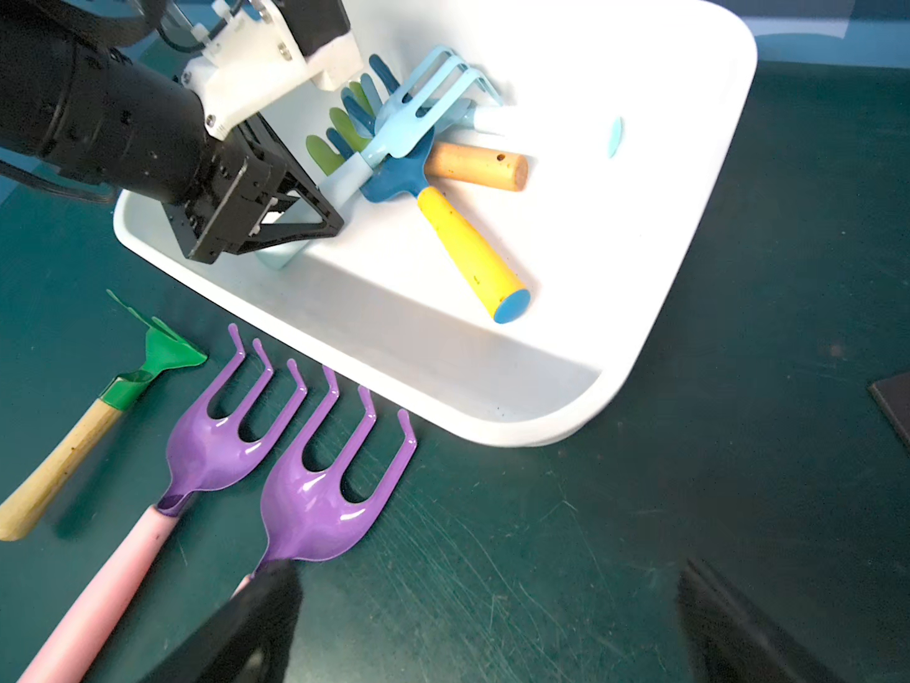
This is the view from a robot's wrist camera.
As pictured, are the gripper fingers to the left or the right of the dark blue rake?
right
The dark blue rake located at (399, 178) needs to end up where the bare wooden handle located at (476, 165) is; how far left/right, up/down and forward/back should it go by the camera's axes? [centimetres]
right by 5.6, up by 0.6, back by 0.8
